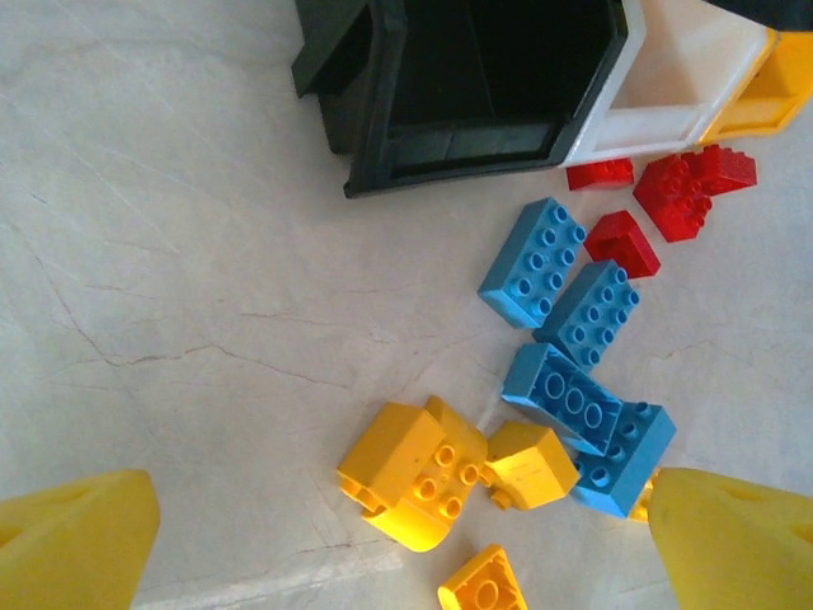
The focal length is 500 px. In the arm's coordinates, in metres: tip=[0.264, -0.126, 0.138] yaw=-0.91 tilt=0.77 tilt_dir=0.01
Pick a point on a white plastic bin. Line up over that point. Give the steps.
White plastic bin: pixel (699, 51)
Where the gripper would land: (246, 432)
Offset right in the image ≈ 0.237 m
Offset up in the image ≈ 0.209 m
Image right, in the arm's axes = (cos(yaw), sin(yaw)) = (cos(-0.91), sin(-0.91)) = (0.614, -0.790)
Image up, in the arm's axes = (-sin(yaw), cos(yaw)) = (0.790, 0.614)
Move = offset right × image right + offset up × image up = 0.237 × (0.614, -0.790) + 0.209 × (0.790, 0.614) = (0.311, -0.059) m
Target = tip + move = (0.264, -0.126) + (0.311, -0.059) = (0.575, -0.185) m
Length of the move = √(0.311² + (-0.059)²) = 0.317 m
Lined up already (within 0.02 m)? 0.317 ≥ 0.02, so no
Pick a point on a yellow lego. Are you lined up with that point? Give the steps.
Yellow lego: pixel (484, 585)
Where the gripper would land: (246, 432)
Offset right in the image ≈ 0.104 m
Offset up in the image ≈ -0.072 m
Image right, in the arm's axes = (cos(yaw), sin(yaw)) = (cos(-0.91), sin(-0.91)) = (0.614, -0.790)
Image up, in the arm's axes = (-sin(yaw), cos(yaw)) = (0.790, 0.614)
Move = offset right × image right + offset up × image up = 0.104 × (0.614, -0.790) + (-0.072) × (0.790, 0.614) = (0.007, -0.126) m
Target = tip + move = (0.264, -0.126) + (0.007, -0.126) = (0.271, -0.252) m
Length of the move = √(0.007² + (-0.126)²) = 0.126 m
Lined up (within 0.02 m)? 0.126 ≥ 0.02, so no
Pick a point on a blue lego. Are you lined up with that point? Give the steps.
Blue lego: pixel (524, 282)
Where the gripper would land: (246, 432)
Offset right in the image ≈ 0.126 m
Offset up in the image ≈ 0.067 m
Image right, in the arm's axes = (cos(yaw), sin(yaw)) = (cos(-0.91), sin(-0.91)) = (0.614, -0.790)
Image up, in the arm's axes = (-sin(yaw), cos(yaw)) = (0.790, 0.614)
Move = offset right × image right + offset up × image up = 0.126 × (0.614, -0.790) + 0.067 × (0.790, 0.614) = (0.130, -0.058) m
Target = tip + move = (0.264, -0.126) + (0.130, -0.058) = (0.394, -0.184) m
Length of the move = √(0.130² + (-0.058)²) = 0.142 m
Lined up (within 0.02 m)? 0.142 ≥ 0.02, so no
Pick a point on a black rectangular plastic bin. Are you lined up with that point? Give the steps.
Black rectangular plastic bin: pixel (438, 89)
Where the gripper would land: (246, 432)
Offset right in the image ≈ 0.087 m
Offset up in the image ≈ 0.166 m
Image right, in the arm's axes = (cos(yaw), sin(yaw)) = (cos(-0.91), sin(-0.91)) = (0.614, -0.790)
Image up, in the arm's axes = (-sin(yaw), cos(yaw)) = (0.790, 0.614)
Move = offset right × image right + offset up × image up = 0.087 × (0.614, -0.790) + 0.166 × (0.790, 0.614) = (0.185, 0.033) m
Target = tip + move = (0.264, -0.126) + (0.185, 0.033) = (0.449, -0.093) m
Length of the move = √(0.185² + 0.033²) = 0.188 m
Lined up (within 0.02 m)? 0.188 ≥ 0.02, so no
